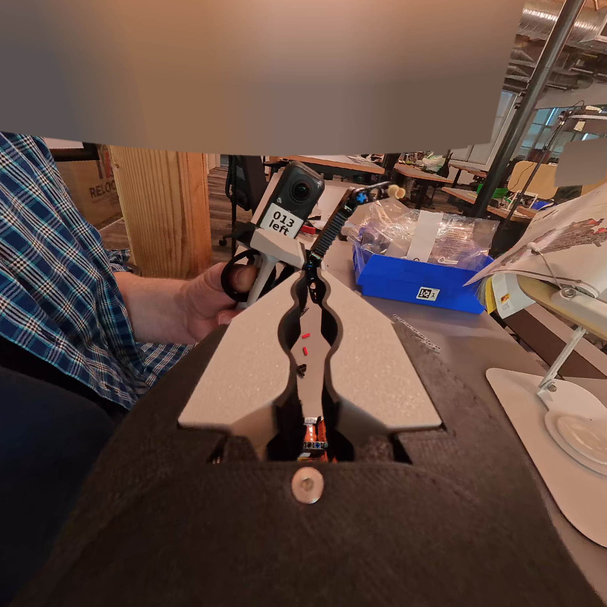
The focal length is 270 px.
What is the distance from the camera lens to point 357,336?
8.9 cm

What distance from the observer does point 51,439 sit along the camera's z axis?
0.218 m

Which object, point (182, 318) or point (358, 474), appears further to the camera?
point (182, 318)

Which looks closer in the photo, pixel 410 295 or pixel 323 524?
pixel 323 524

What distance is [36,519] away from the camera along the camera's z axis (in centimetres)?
19.4

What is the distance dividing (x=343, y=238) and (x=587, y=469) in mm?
712

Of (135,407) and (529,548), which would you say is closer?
(529,548)

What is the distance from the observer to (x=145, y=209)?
2.289 ft

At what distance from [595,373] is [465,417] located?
625 millimetres

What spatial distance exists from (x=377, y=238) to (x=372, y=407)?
0.600 meters

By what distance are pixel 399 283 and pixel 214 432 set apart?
0.543 meters

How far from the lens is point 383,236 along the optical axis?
60.8cm

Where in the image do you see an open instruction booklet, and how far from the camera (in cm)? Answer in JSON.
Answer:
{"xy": [563, 234], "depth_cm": 32.9}

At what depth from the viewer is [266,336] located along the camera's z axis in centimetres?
9.0

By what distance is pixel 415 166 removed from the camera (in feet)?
15.630

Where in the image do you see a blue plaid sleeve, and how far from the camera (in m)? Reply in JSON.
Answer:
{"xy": [40, 240], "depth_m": 0.244}

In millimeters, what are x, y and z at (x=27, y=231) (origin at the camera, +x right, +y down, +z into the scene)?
(-231, -61, 232)

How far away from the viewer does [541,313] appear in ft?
2.042

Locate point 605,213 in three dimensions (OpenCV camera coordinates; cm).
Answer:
(35.5, -10.7, 30.6)

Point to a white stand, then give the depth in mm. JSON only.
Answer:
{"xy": [560, 429], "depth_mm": 343}
